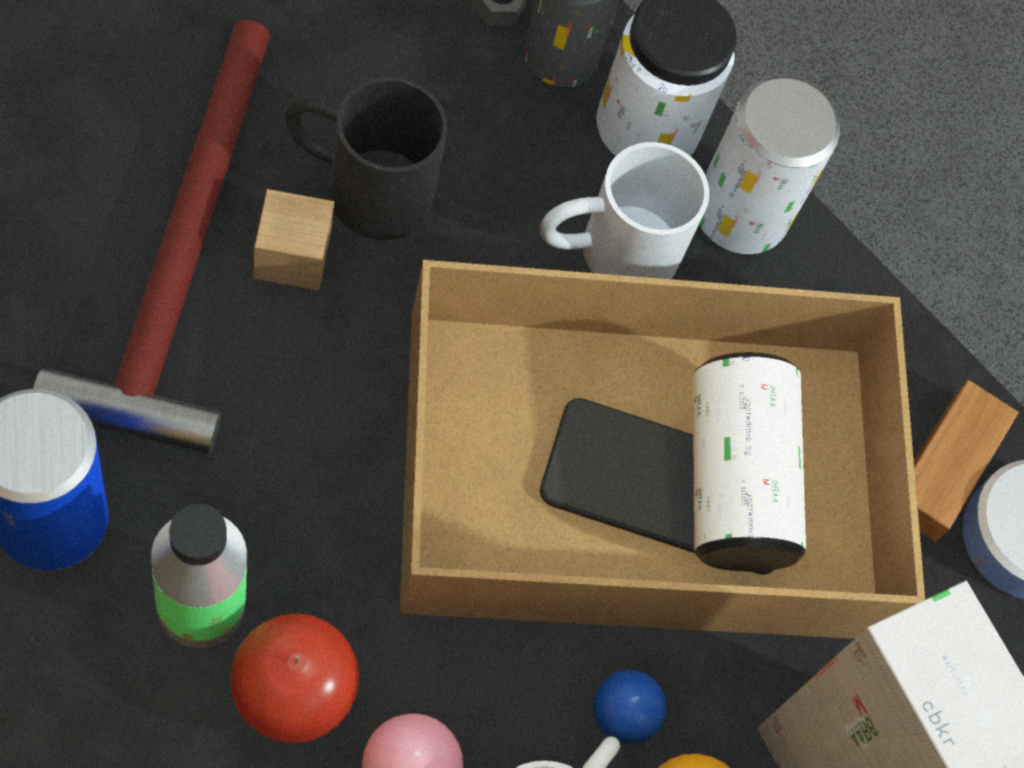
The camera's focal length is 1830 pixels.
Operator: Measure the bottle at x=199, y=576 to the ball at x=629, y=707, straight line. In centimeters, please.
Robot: 25.9 cm.
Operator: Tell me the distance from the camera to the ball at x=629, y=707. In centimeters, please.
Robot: 105.0 cm.
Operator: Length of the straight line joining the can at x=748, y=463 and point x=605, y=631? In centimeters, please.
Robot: 13.5 cm.
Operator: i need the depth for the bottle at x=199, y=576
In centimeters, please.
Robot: 97.7 cm.
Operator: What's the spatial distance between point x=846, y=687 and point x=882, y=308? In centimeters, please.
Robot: 28.9 cm.
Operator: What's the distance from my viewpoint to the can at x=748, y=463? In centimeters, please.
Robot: 108.4 cm.
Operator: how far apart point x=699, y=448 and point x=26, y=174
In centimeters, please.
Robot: 46.6 cm.
